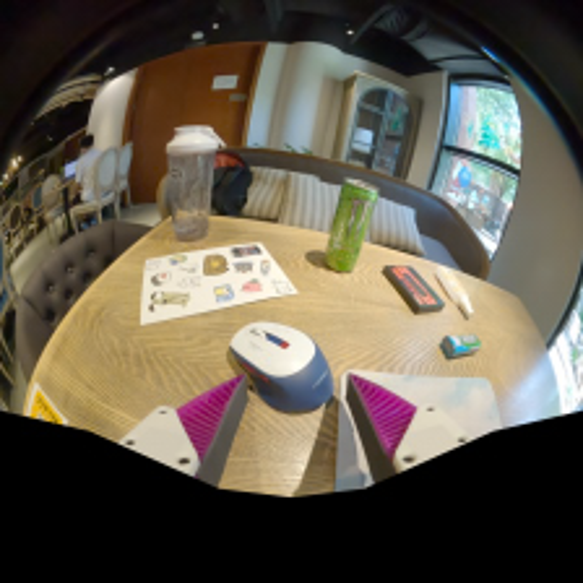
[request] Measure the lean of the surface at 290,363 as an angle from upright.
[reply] 86°
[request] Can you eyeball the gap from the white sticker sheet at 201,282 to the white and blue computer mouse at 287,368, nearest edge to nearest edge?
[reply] 6 cm
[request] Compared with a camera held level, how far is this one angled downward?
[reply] 39°
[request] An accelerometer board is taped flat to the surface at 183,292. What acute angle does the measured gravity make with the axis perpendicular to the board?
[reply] 0°
